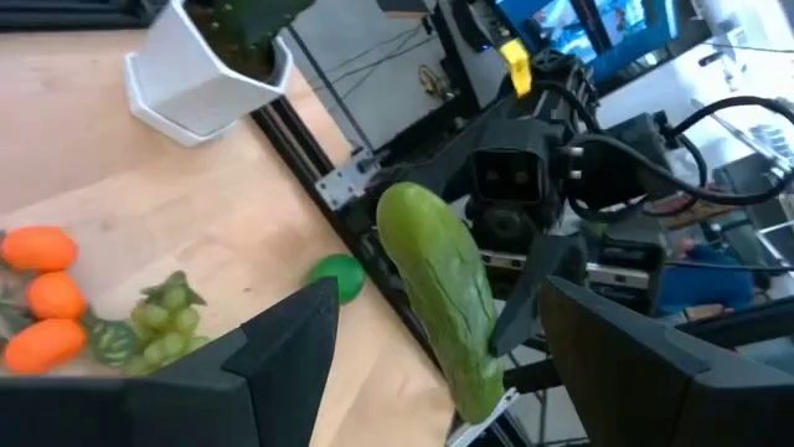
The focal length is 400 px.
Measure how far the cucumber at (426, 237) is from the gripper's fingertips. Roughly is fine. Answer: Looks like 3 inches.
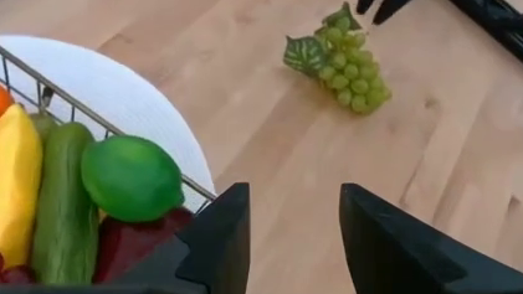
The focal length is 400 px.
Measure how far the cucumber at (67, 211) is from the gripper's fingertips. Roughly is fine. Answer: Looks like 8 inches.
